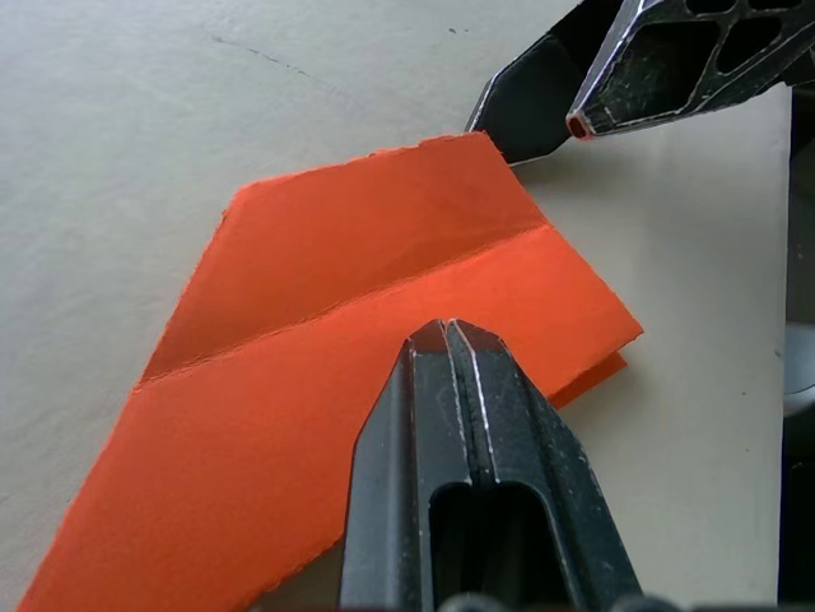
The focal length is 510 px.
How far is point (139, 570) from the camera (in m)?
0.074
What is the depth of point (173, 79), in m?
0.147
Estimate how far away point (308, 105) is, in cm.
15.5
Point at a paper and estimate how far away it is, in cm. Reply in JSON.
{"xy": [213, 491], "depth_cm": 8.2}
